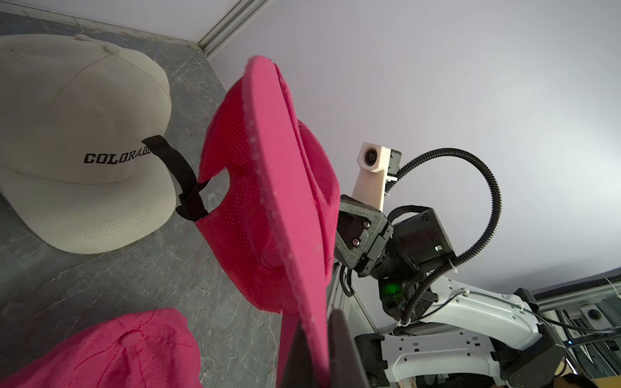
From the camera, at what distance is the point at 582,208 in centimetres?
61.0

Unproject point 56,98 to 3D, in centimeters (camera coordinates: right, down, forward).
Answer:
(-23.1, -8.2, 23.3)

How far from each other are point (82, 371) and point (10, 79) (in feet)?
0.788

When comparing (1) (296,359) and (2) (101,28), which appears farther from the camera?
(2) (101,28)

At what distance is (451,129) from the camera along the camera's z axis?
2.046ft

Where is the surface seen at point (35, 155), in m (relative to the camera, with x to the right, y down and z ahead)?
(-0.269, -0.036, 0.253)

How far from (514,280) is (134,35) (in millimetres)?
1055

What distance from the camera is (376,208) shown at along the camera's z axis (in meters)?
0.273

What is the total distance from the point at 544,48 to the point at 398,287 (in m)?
0.596

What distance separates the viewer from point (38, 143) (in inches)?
9.73

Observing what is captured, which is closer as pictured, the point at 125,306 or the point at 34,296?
the point at 34,296

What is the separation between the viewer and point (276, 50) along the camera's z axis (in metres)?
0.659

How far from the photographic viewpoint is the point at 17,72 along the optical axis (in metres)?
0.225

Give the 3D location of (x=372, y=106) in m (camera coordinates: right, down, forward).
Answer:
(0.161, -0.213, 0.650)

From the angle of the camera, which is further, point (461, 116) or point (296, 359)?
point (461, 116)

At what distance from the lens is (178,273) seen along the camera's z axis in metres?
0.386

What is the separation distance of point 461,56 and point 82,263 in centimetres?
75.7

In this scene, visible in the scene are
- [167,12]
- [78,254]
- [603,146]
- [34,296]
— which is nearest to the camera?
[34,296]

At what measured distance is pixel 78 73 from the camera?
0.241 metres

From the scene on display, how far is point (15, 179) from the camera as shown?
257mm

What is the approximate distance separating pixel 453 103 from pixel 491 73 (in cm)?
9.5

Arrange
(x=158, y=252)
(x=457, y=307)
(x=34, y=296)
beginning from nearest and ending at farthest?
(x=34, y=296)
(x=457, y=307)
(x=158, y=252)
